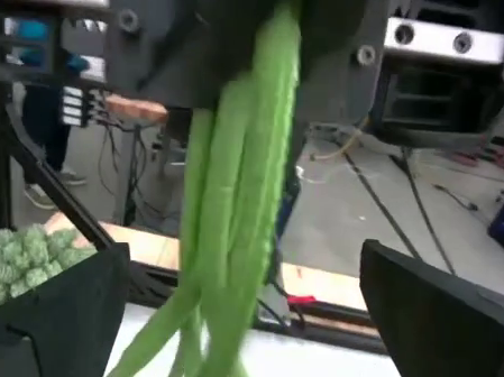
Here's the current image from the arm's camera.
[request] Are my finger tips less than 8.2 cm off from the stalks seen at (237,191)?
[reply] Yes.
